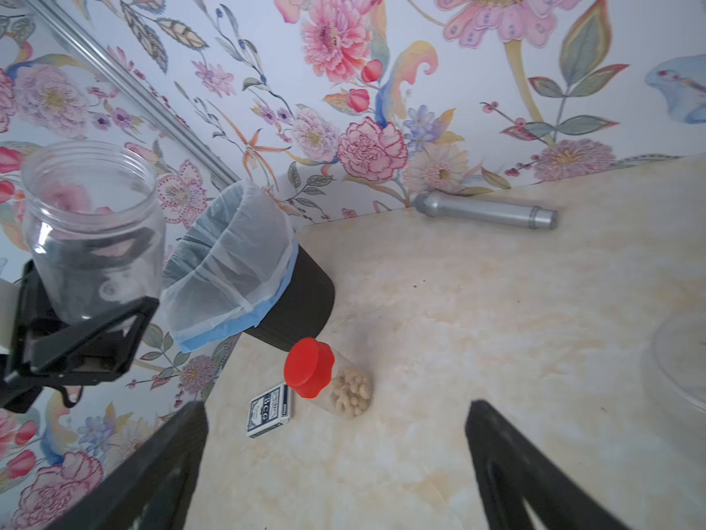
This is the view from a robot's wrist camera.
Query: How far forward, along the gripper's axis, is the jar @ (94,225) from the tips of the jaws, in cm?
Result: 11.6
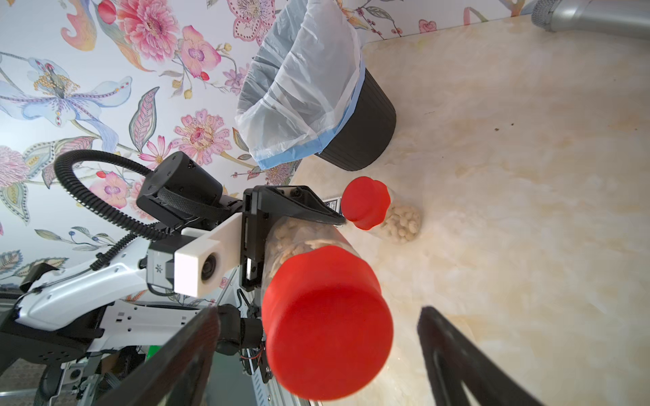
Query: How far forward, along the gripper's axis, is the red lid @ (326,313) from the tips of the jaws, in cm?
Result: 0.6
